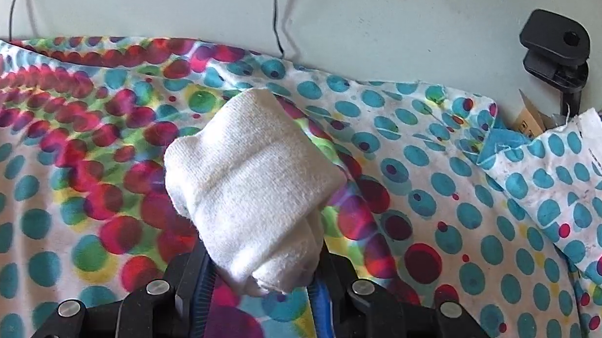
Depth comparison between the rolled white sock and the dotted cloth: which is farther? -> The dotted cloth.
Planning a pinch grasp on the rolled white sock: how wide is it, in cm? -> 4.8cm.
